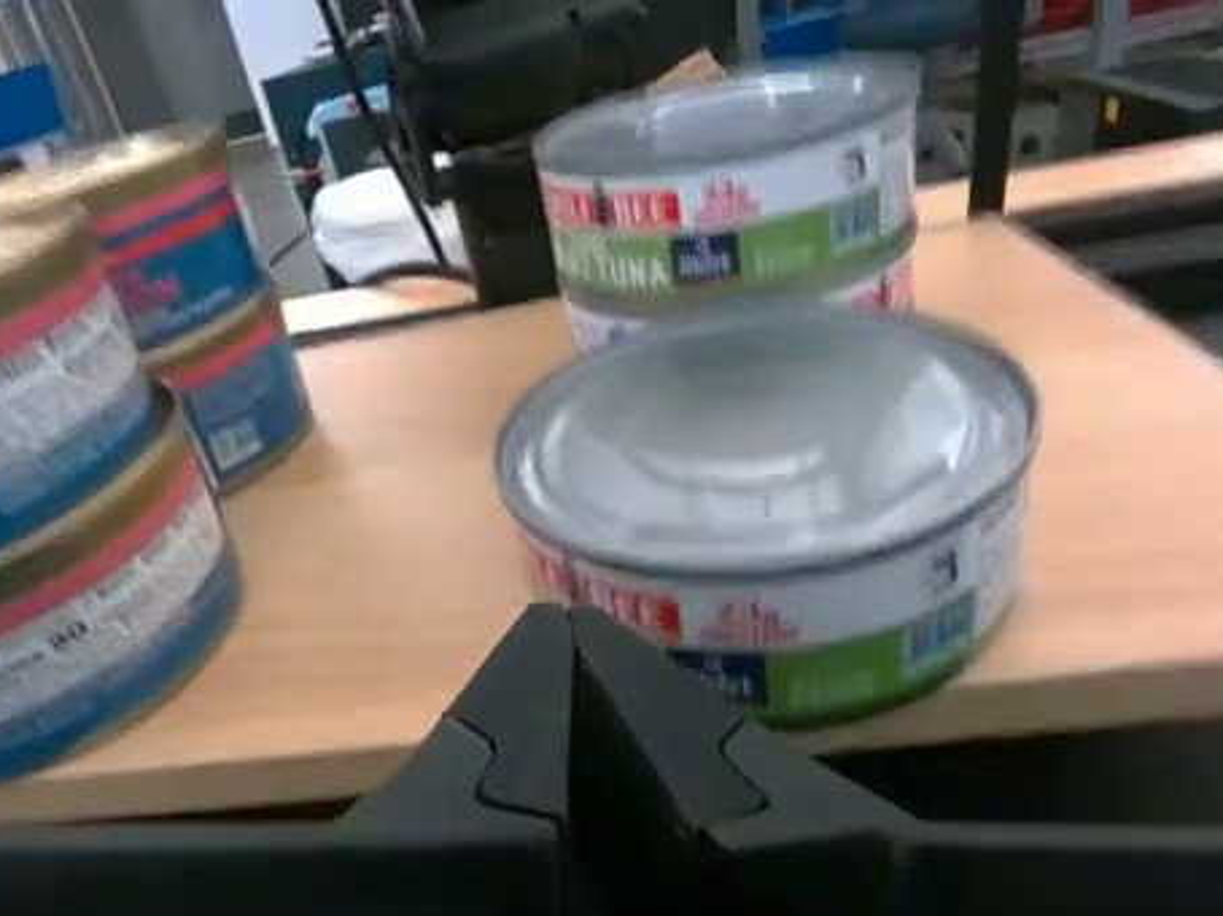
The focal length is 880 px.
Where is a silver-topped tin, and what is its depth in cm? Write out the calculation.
Position in the image: (769, 513)
Endpoints: (495, 466), (1020, 546)
Size in the image = sqrt((1020 - 495)^2 + (546 - 466)^2) = 531 px
True size: about 8.2 cm
Distance from the camera = focal length * true size / size in the image = 880 * 8.2 / 531 = 13.6 cm
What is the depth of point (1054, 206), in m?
0.360
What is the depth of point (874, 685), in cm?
12.6
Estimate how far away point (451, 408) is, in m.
0.254
